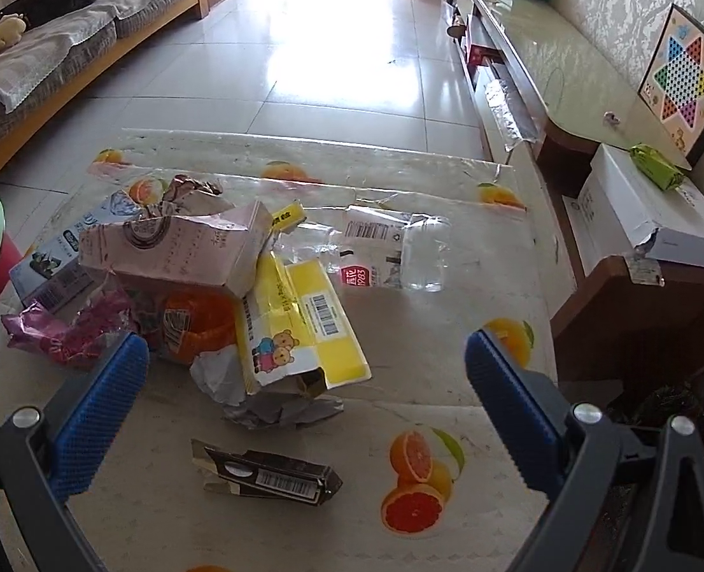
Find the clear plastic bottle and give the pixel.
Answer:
(392, 255)

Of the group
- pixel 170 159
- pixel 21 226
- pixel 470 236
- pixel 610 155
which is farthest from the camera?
pixel 21 226

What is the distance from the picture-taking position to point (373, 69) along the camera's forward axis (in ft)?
4.915

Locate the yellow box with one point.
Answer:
[310,331]

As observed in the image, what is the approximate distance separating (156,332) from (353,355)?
0.133 m

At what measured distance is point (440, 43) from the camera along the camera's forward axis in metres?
1.769

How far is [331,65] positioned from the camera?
149.8 centimetres

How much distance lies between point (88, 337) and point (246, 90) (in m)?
1.370

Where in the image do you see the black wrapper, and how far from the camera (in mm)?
(269, 479), 207 mm

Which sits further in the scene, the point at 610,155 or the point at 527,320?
the point at 610,155

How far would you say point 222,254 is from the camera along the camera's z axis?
235 millimetres

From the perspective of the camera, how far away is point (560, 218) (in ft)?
2.196

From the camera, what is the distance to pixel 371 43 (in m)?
1.681

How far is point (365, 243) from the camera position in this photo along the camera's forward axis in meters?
0.299

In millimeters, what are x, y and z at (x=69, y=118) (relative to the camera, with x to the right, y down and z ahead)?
(-1166, -655, 1195)

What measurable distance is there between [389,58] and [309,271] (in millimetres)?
1666

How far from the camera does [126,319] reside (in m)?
0.238

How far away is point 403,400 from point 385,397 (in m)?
0.014

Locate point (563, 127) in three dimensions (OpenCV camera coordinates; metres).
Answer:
(0.406, -0.275, 0.613)

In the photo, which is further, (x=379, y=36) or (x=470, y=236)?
(x=379, y=36)
